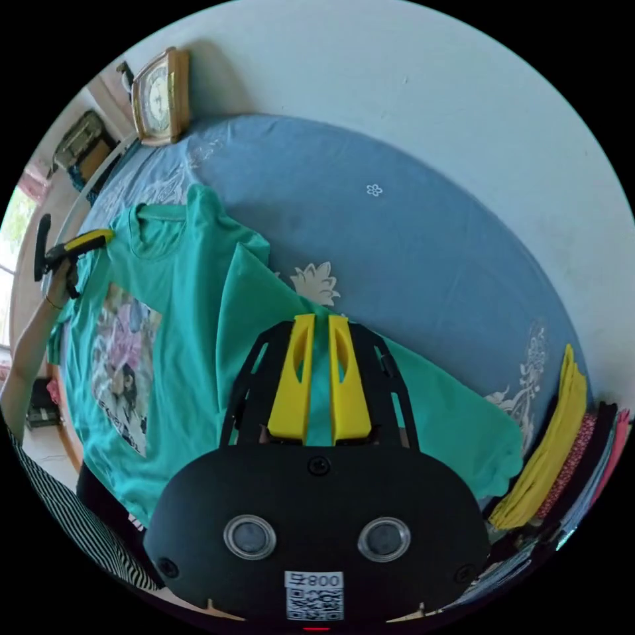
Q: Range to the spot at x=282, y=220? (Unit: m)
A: Somewhere near 0.223 m.
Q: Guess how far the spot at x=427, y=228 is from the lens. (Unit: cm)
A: Maybe 21.2 cm.
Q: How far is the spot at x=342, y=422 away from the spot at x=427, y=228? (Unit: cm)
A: roughly 26.3 cm
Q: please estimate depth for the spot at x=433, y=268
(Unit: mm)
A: About 204 mm.
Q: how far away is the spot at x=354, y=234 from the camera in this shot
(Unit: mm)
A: About 215 mm from the camera.
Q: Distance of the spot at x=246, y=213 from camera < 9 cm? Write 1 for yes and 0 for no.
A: 0
